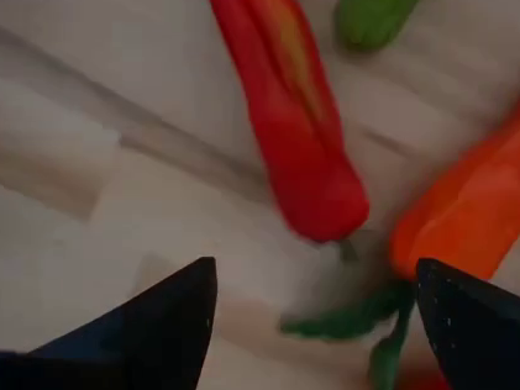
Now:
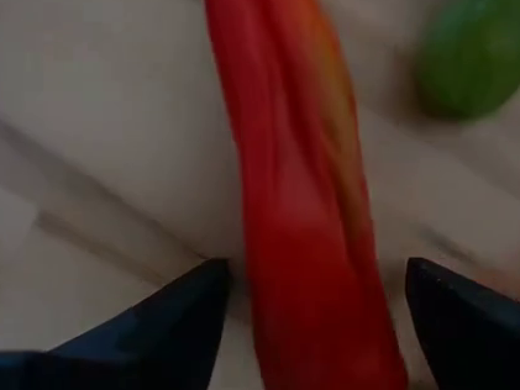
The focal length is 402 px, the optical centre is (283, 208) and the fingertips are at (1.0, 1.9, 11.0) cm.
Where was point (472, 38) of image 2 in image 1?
[357, 2]
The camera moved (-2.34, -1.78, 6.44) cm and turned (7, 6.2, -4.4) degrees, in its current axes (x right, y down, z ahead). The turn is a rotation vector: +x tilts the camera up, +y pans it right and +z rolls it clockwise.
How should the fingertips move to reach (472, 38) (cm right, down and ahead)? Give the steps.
Same point in image 1: (357, 2)
Lens distortion: small
Without the rotation = (357, 2) rotated by (-7, -6.2, 4.4) degrees = (323, 67)
Shift in x = 323 - 472 = -149 px
Pixels from centre = 323 - 283 = 40 px
Depth = (focal length * move right - pixels from centre * move ahead) / shift = (402 * (-2.34) - 40 * 6.44) / (-149) = (-940.68 - 257.6) / (-149) = -1198.28 / (-149) = 8.0 cm
Right of the camera = (x - centre x) * depth / focal length = (472 - 283) * 8.0 / 402 = 3.8 cm
Down from the camera = (y - centre y) * depth / focal length = (38 - 208) * 8.0 / 402 = -3.4 cm
From the fingertips = (right, down, depth) - fingertips = (3.8, -3.4, 8.0) - (1.0, 1.9, 11.0) = (2.8, -5.3, -3.0) cm
Would the fingertips close on that exact spot? no
